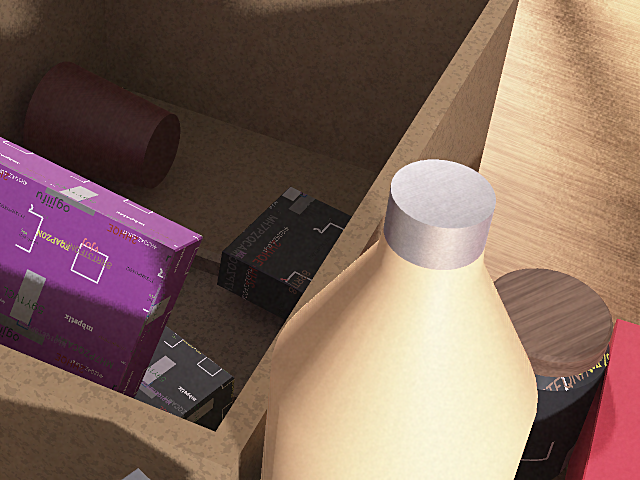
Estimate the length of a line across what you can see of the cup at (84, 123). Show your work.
Actual span ≈ 10.0 cm
Edges: (32, 97), (170, 166)
Apparent span = √((170 − 32)² + (166 − 97)²) = 154 px
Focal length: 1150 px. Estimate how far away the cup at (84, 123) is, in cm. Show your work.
Depth = focal length × actual span ÷ apparent span = 1150 × 10.0 ÷ 154 = 74.7 cm
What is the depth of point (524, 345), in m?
0.566
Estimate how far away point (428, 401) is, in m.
0.339
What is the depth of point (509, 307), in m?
0.584
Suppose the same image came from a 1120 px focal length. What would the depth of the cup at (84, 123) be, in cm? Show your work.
Depth = focal length × actual span ÷ apparent span = 1120 × 10.0 ÷ 154 = 72.7 cm
